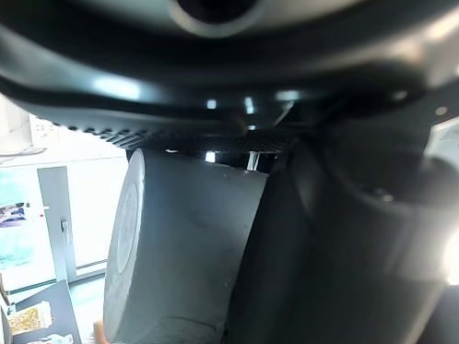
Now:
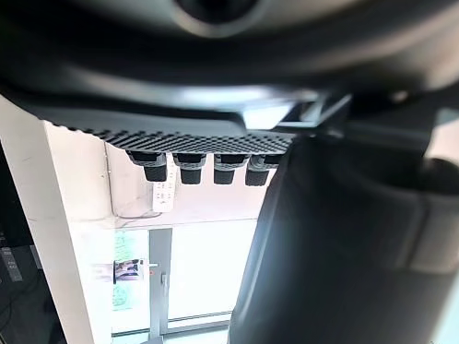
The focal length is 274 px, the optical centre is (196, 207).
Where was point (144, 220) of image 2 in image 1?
[24, 158]
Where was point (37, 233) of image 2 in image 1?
out of view
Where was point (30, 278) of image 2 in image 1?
out of view
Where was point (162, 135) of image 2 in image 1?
on the gripper
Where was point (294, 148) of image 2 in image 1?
on the gripper
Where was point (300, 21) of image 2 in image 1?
on the gripper
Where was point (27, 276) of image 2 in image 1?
out of view
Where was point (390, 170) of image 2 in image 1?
on the gripper
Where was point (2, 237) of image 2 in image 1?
out of view
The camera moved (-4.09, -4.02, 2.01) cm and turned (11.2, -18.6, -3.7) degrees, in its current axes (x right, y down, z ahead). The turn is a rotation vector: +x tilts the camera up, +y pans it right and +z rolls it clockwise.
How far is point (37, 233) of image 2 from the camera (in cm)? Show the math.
Match in image 1: out of view, so can't triangulate
Depth by eye ≈ 29.6 cm
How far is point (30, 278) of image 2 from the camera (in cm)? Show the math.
Match in image 1: out of view, so can't triangulate
Depth by eye ≈ 38.3 cm
